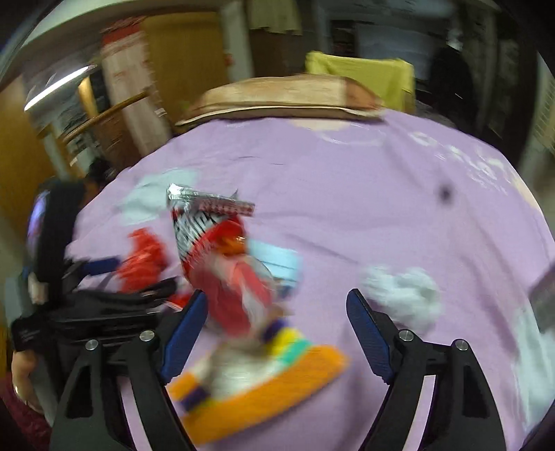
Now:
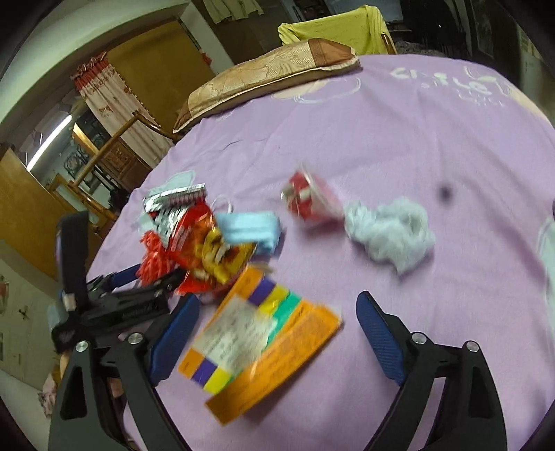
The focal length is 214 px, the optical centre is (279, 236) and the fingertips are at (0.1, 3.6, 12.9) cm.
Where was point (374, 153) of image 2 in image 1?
[391, 214]
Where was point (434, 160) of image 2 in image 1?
[442, 234]
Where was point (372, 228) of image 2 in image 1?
[393, 293]
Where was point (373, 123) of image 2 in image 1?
[393, 184]
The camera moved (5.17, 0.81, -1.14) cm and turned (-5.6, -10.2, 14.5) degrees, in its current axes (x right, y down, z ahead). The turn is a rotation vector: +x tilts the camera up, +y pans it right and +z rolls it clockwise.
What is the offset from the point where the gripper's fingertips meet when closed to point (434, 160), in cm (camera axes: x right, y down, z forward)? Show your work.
Match in image 1: (442, 234)
Lens distortion: too large to triangulate
Estimated depth ≈ 16.4 cm
Right of the camera ≈ 15.8 cm
Down from the camera ≈ -7.7 cm
Offset = (right, down, depth) − fingertips = (15.8, -7.7, 16.4) − (0.1, 3.6, 12.9) = (15.7, -11.3, 3.5) cm
Between the fingers? no
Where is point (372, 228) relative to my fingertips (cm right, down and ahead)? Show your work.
Match in image 1: (393, 293)
Lens distortion: too large to triangulate
Estimated depth ≈ 13.0 cm
Right of the camera ≈ 6.1 cm
Down from the camera ≈ -0.6 cm
Offset = (right, down, depth) − fingertips = (6.1, -0.6, 13.0) − (0.1, 3.6, 12.9) = (6.0, -4.2, 0.1) cm
Between the fingers? no
